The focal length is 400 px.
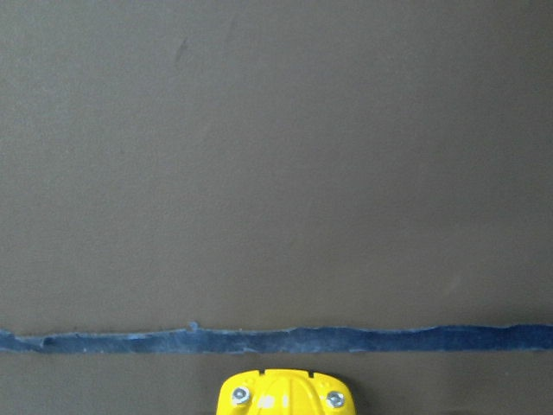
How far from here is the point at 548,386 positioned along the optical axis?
0.507 ft

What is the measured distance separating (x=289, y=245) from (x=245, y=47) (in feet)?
0.251

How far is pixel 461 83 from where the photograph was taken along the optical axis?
0.153m

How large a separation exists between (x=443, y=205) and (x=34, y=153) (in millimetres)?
155

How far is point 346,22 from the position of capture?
0.152 m

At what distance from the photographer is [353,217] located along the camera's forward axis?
0.152 metres

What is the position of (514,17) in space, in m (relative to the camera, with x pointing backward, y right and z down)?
(-0.153, 0.091, -0.074)

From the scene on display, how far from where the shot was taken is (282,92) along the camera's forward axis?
0.497 feet

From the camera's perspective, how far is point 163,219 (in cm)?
15.1

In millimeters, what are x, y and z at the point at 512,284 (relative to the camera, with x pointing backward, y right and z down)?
(-154, 90, 29)

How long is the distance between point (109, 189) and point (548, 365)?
181 millimetres

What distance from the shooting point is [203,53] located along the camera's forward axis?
151mm

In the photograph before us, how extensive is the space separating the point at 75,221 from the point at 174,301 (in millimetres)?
47

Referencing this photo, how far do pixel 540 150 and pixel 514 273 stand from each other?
0.159 ft

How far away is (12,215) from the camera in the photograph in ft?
0.491

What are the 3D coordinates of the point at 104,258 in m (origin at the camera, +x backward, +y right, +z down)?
(-0.151, -0.065, 0.018)

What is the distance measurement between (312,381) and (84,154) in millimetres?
118

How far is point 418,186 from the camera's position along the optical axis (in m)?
0.153
